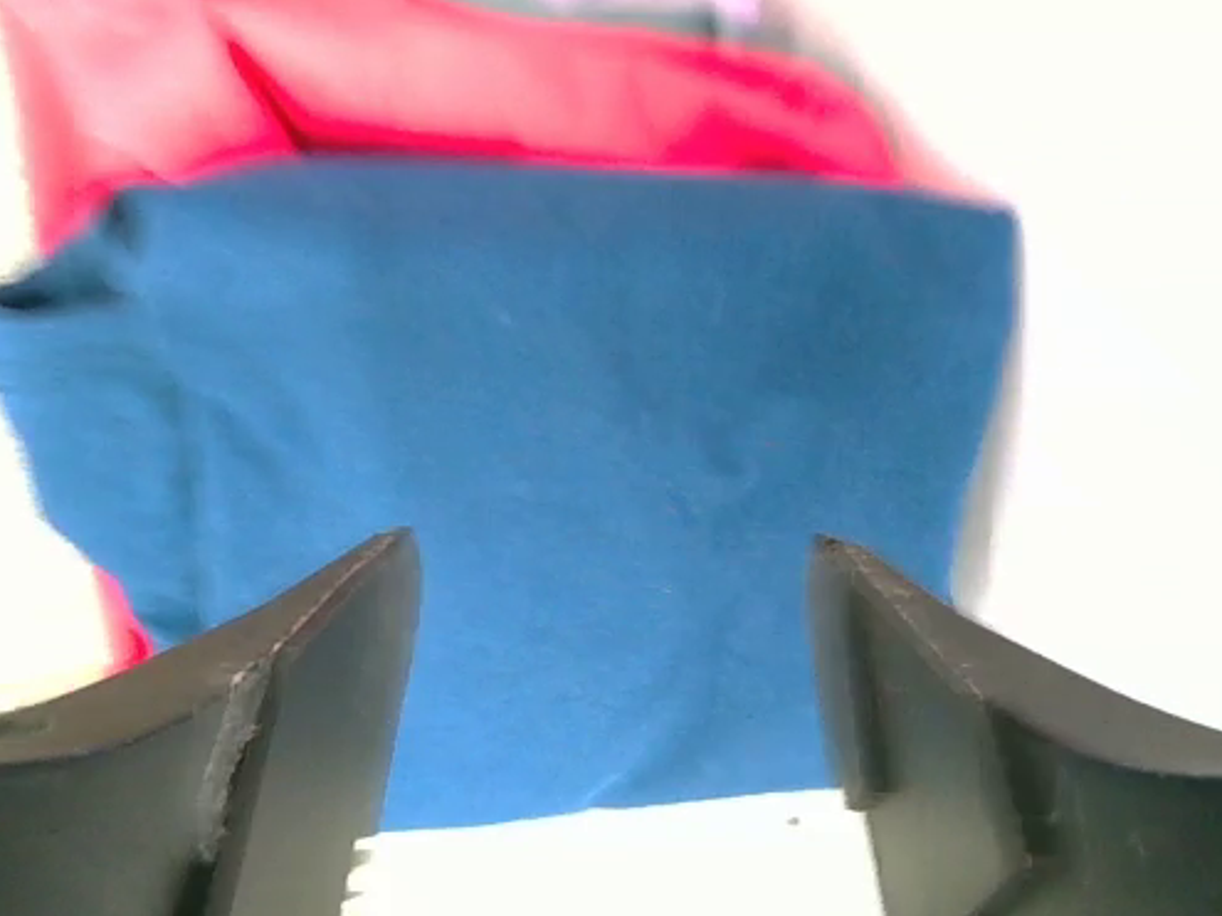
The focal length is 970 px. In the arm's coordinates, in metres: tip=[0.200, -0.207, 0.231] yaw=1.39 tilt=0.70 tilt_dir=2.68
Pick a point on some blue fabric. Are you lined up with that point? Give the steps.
Blue fabric: pixel (618, 386)
Going straight down, the gripper lands at: (536, 449)
Error right in the image ≈ 0.018 m
Error up in the image ≈ 0.016 m
Image right, in the arm's axes = (cos(yaw), sin(yaw)) = (cos(1.39), sin(1.39)) = (0.180, 0.984)
Image up, in the arm's axes = (-sin(yaw), cos(yaw)) = (-0.984, 0.180)
Move = error right × image right + error up × image up = 0.018 × (0.180, 0.984) + 0.016 × (-0.984, 0.180) = (-0.013, 0.021) m
Target = tip + move = (0.200, -0.207) + (-0.013, 0.021) = (0.187, -0.186) m
Distance to move = √((-0.013)² + 0.021²) = 0.025 m
Lined up (within 0.02 m)? 0.025 ≥ 0.02, so no
